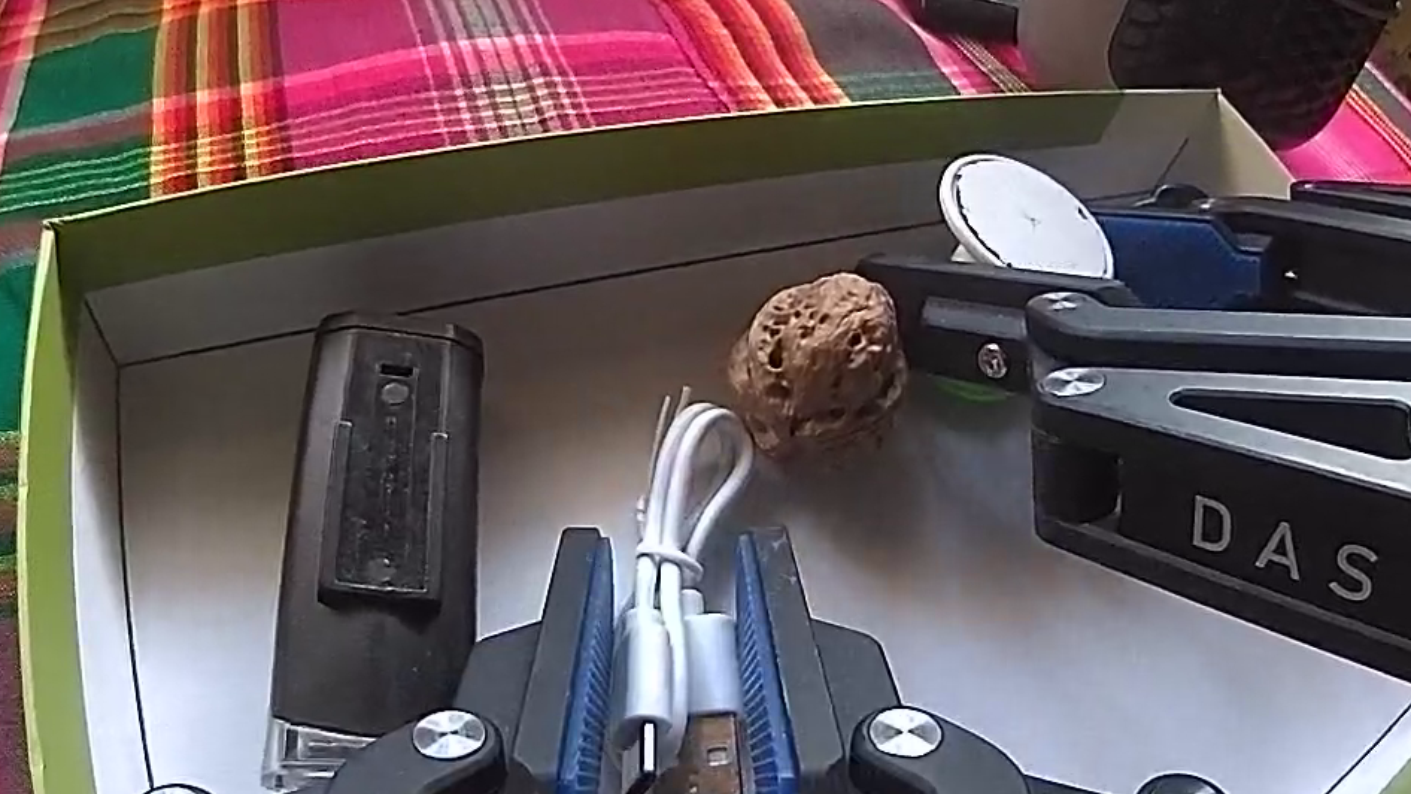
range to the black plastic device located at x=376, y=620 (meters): 0.098
